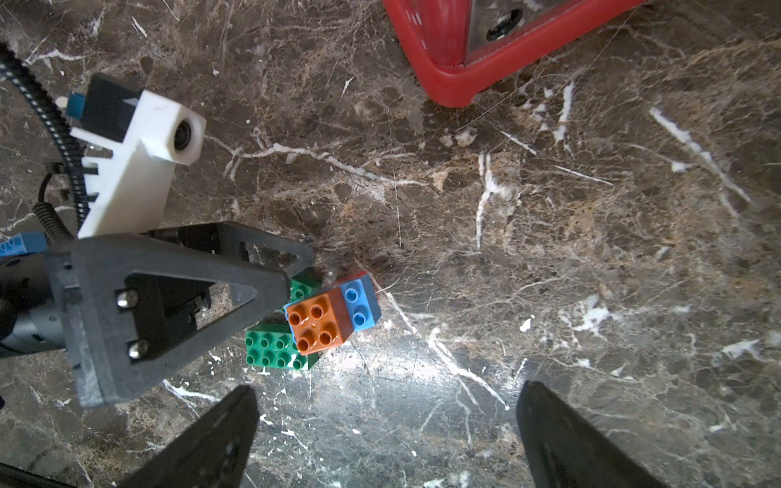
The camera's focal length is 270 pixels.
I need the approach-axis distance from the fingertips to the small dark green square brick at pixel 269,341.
About 123 mm
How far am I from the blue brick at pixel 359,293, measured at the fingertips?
About 96 mm
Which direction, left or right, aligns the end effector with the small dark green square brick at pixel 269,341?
Left
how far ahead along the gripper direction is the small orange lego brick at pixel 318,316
About 71 mm
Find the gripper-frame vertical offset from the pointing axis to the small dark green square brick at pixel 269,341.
Down: 99 mm
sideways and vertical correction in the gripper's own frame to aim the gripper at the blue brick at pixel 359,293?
Left: 22 mm, down: 25 mm
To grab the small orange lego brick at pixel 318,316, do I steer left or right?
Left
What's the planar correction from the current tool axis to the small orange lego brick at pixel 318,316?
Left: 46 mm, down: 27 mm
